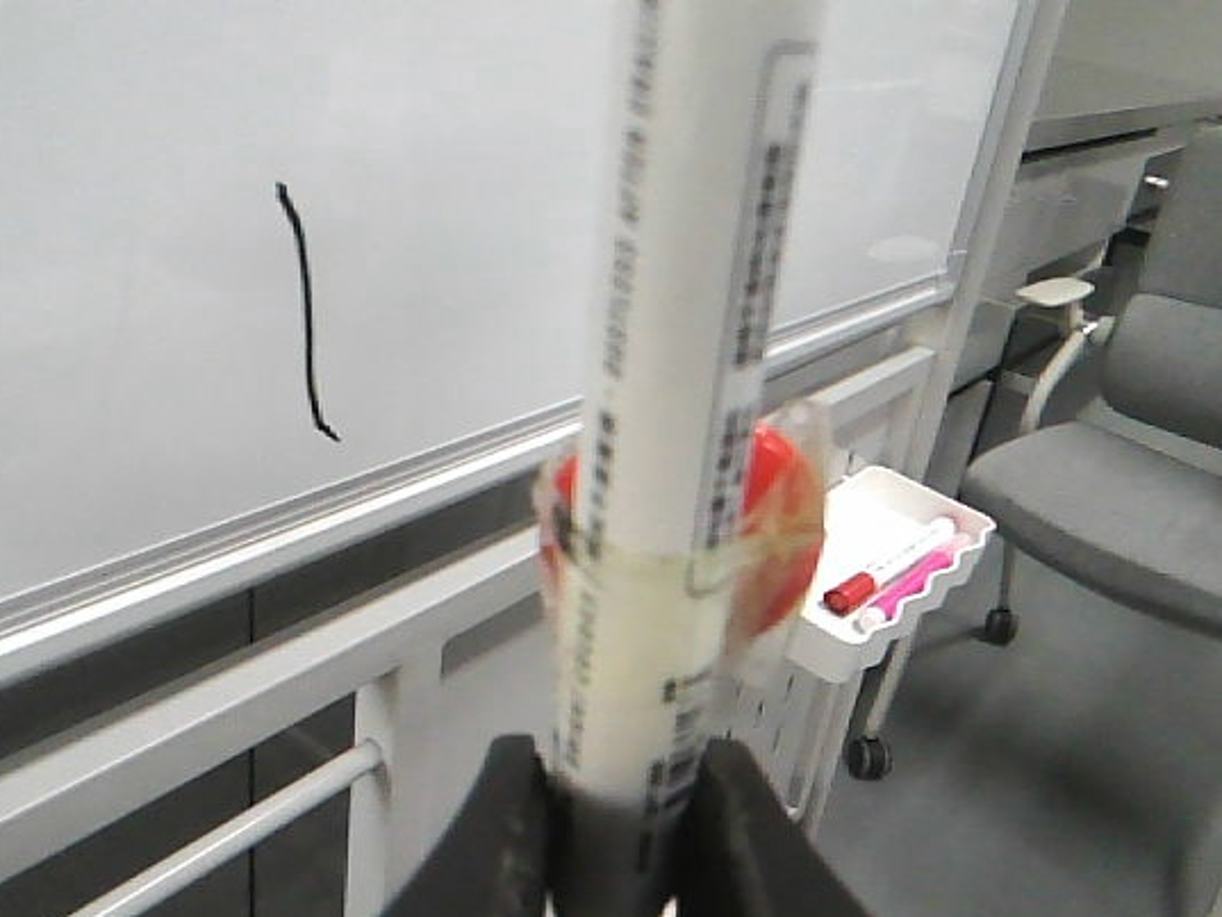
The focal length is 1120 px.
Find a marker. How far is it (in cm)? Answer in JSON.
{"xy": [715, 73], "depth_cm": 7.4}
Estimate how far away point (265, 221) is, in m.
0.27
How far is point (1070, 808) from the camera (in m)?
1.60
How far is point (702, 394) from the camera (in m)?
0.09
